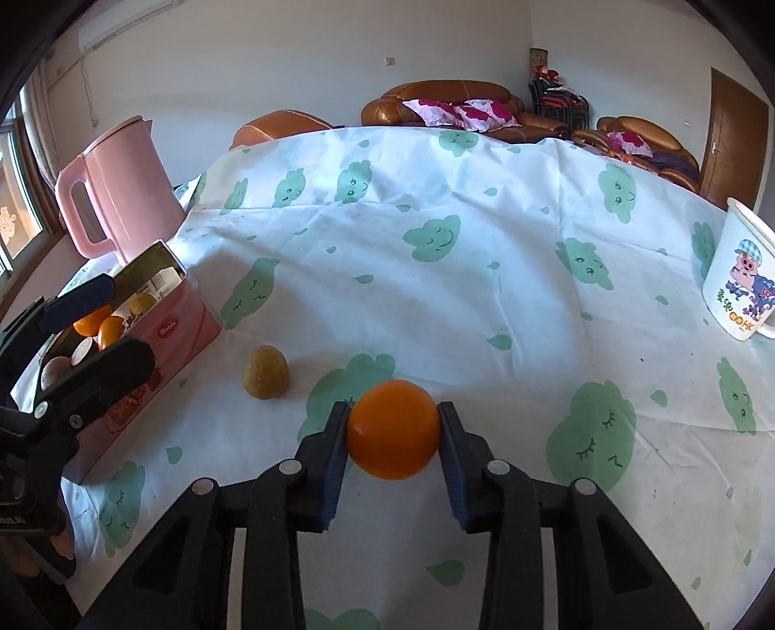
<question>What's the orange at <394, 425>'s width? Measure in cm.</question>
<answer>3.4cm</answer>
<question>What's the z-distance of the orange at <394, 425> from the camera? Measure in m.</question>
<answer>0.097m</answer>
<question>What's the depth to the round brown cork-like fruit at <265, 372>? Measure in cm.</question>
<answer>13.3cm</answer>
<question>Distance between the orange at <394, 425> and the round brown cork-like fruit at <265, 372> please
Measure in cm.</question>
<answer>7.2cm</answer>
